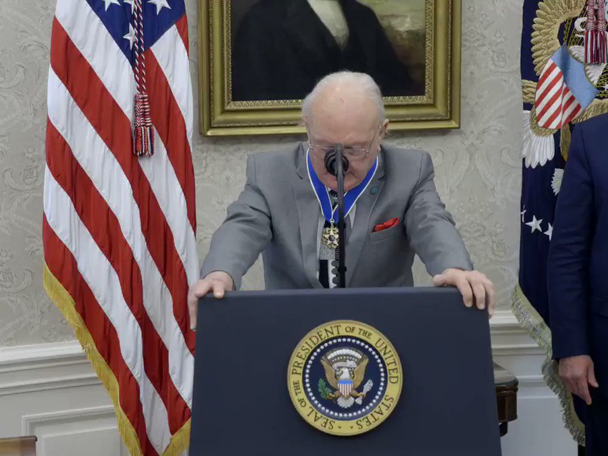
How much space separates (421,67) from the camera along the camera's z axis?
4.21m

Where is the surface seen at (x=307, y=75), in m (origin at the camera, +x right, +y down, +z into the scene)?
(0.02, -0.67, 4.10)

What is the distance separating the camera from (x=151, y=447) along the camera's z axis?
11.7 ft

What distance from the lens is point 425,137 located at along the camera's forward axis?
4.28 meters

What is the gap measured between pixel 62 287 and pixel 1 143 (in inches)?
30.6

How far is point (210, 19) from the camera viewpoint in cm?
399

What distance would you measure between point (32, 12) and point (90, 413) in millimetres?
1694

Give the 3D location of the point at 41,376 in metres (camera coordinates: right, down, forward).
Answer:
(-1.10, 0.63, 3.94)

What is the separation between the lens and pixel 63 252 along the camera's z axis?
3.33 m

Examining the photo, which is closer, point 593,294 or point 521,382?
point 593,294

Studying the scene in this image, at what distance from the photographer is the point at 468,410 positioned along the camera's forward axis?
1.70 meters

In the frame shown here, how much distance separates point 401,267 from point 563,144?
1.52 m

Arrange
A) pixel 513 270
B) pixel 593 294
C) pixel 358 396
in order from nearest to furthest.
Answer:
pixel 358 396 < pixel 593 294 < pixel 513 270

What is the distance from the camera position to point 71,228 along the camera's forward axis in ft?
11.0

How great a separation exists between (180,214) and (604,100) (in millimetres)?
1730

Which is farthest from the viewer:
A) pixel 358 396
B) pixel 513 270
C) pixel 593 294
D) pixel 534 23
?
pixel 513 270

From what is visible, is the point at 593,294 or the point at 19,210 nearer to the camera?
the point at 593,294

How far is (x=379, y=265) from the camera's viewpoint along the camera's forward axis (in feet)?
7.98

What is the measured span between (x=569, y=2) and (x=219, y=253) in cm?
223

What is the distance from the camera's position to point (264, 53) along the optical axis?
4069 millimetres

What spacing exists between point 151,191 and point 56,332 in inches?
35.1

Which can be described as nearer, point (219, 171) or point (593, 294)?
point (593, 294)

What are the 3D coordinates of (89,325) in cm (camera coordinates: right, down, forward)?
(-78, 35, 341)
